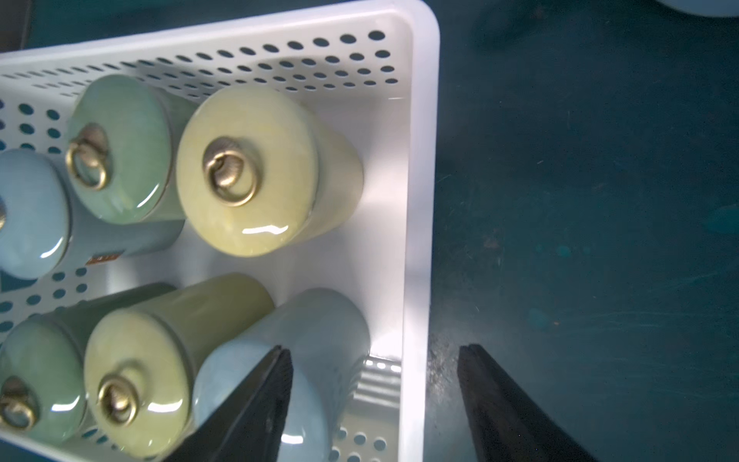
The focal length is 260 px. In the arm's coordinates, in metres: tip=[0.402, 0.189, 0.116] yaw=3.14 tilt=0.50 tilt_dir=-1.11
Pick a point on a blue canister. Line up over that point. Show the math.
Blue canister: pixel (319, 326)
Going straight down, the gripper lands at: (403, 290)
Offset right in the image ≈ -0.046 m
Offset up in the image ≈ -0.011 m
Image right, in the arm's axes = (cos(yaw), sin(yaw)) = (cos(3.14), sin(3.14)) = (-1.000, 0.002)
Image up, in the arm's axes = (-sin(yaw), cos(yaw)) = (-0.002, -1.000)
Move = offset right * image right + offset up * image up = -0.046 * (-1.000, 0.002) + (-0.011) * (-0.002, -1.000) = (0.046, 0.011) m
Target = tip + move = (0.402, 0.189) + (0.046, 0.011) = (0.448, 0.200) m
Distance to move = sqrt(0.046^2 + 0.011^2) = 0.047 m
Already lined up (within 0.02 m)? 0.047 >= 0.02, so no
